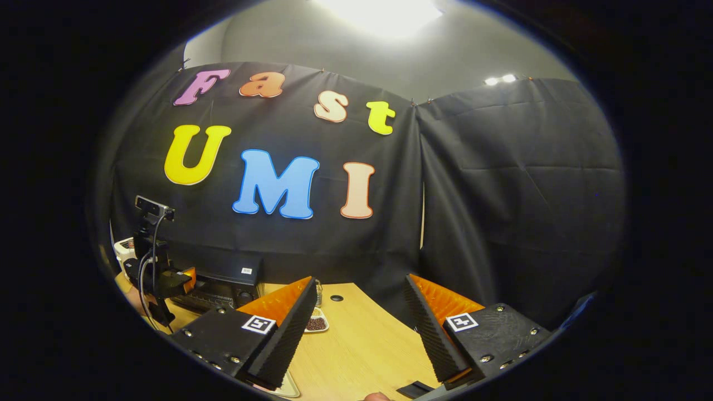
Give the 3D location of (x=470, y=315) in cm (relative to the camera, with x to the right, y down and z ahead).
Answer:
(6.0, 6.8, 6.3)

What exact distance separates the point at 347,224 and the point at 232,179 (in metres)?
0.55

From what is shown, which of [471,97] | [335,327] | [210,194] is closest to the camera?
[335,327]

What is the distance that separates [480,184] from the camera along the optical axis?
73.5 centimetres

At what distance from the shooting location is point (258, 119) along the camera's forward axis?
24.36 inches

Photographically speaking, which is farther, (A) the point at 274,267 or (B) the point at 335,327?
(A) the point at 274,267

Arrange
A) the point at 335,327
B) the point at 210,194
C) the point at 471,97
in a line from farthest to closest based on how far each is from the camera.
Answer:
the point at 471,97
the point at 210,194
the point at 335,327

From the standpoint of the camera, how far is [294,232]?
27.19 inches

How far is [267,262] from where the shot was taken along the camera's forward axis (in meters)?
0.63

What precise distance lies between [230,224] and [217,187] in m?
0.18

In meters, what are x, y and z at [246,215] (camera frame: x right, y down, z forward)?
(-0.442, 0.052, 0.604)

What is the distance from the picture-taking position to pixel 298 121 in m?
0.70

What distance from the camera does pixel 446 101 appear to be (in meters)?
0.88

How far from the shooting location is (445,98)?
0.88 meters

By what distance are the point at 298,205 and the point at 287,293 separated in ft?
2.04

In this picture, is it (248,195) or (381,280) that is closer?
(248,195)

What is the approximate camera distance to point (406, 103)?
41.02 inches

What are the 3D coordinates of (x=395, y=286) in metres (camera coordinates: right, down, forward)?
(0.198, 0.504, 0.856)

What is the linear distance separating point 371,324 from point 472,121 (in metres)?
1.18

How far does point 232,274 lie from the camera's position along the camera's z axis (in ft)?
1.15

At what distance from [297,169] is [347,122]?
0.38 metres

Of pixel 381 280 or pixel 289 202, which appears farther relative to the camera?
pixel 381 280

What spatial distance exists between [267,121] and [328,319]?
91.6 cm
